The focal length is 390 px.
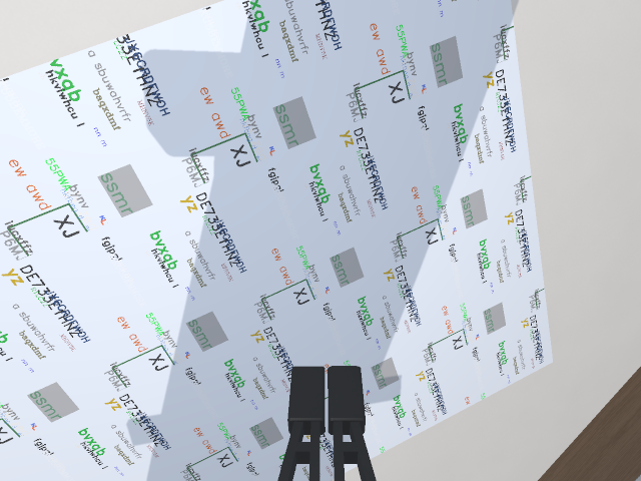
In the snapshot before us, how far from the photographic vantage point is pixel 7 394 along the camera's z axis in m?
0.141

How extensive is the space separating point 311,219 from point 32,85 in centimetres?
9.5

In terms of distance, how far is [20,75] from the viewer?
0.112 meters

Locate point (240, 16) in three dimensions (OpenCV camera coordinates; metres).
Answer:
(-0.025, -0.069, 0.122)

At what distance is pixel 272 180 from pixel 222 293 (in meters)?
0.047

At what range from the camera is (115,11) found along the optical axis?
113 millimetres

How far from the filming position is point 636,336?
230mm

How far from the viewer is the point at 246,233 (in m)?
0.146

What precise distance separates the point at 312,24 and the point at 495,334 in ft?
0.536

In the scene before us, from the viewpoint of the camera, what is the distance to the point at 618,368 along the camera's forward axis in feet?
0.774

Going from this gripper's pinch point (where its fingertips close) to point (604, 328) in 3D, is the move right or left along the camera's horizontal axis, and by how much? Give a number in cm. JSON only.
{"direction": "right", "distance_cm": 15.6}

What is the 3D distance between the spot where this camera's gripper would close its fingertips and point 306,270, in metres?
0.047

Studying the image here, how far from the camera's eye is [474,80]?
15.0 cm

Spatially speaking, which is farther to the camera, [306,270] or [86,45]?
[306,270]

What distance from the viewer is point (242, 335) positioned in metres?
0.159

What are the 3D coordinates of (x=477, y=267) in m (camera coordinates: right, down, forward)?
(0.072, 0.012, 0.180)

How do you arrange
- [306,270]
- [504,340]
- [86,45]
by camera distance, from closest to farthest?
[86,45] → [306,270] → [504,340]

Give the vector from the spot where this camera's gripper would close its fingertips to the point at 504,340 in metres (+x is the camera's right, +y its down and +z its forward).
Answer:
(0.092, 0.010, 0.079)

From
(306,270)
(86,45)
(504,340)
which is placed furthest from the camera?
(504,340)

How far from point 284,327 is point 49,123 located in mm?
107

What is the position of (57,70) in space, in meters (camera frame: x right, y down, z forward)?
(-0.076, -0.049, 0.114)

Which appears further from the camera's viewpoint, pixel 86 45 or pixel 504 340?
pixel 504 340

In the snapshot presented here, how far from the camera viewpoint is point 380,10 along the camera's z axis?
0.133 metres

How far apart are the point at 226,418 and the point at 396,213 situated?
0.113m

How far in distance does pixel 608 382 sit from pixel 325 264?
0.204m

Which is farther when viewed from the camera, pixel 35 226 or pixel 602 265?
pixel 602 265
